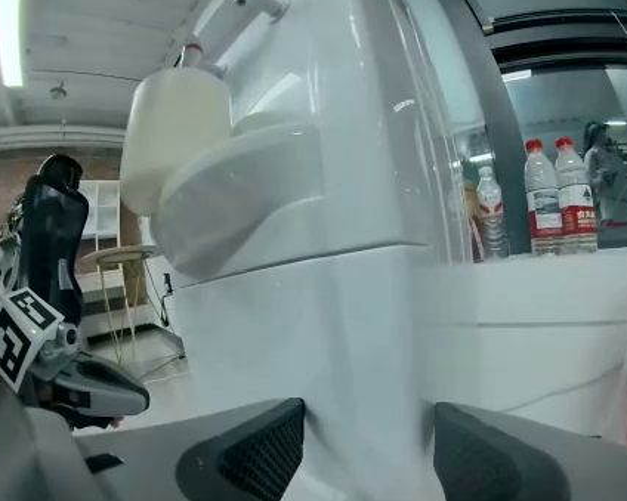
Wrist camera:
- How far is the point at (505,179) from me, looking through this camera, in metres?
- 0.407 metres
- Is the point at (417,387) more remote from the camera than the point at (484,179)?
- Nope
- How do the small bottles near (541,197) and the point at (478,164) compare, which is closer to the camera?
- The small bottles near (541,197)
